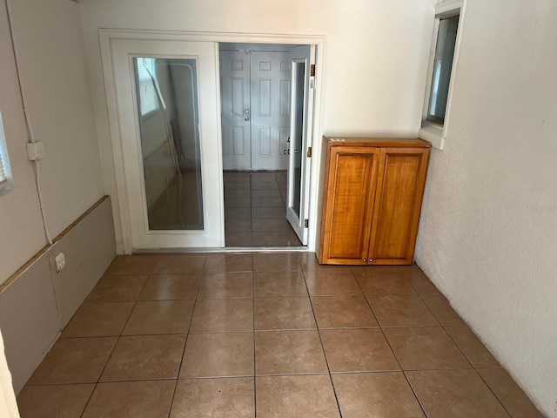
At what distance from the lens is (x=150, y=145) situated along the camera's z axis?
358 centimetres

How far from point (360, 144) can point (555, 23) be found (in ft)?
4.98

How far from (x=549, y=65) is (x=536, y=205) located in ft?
2.38

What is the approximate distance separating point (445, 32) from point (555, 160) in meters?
1.80

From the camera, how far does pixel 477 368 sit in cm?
239

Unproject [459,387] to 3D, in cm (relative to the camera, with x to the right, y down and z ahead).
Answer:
(103, 101, 225)

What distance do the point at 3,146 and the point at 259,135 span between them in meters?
4.99

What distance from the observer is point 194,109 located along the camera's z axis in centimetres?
351

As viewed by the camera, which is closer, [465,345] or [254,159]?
[465,345]

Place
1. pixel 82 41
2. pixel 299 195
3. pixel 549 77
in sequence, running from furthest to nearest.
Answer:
pixel 299 195 > pixel 82 41 > pixel 549 77

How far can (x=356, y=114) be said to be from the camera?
11.6 feet

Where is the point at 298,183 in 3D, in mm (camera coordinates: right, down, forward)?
(223, -280, 4316)

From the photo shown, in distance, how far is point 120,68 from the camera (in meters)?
3.30

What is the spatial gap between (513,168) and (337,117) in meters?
1.61

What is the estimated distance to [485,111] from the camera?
2.59 m

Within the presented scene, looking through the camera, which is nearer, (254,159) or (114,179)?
(114,179)

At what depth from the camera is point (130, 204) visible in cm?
368

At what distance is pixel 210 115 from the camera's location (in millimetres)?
3502

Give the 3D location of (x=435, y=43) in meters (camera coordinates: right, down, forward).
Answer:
(1.35, -1.42, 3.39)

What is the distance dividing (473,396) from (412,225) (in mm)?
1611

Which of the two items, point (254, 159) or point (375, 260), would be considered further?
point (254, 159)

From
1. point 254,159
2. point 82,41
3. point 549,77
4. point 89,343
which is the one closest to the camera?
point 549,77

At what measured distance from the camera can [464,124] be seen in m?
2.85
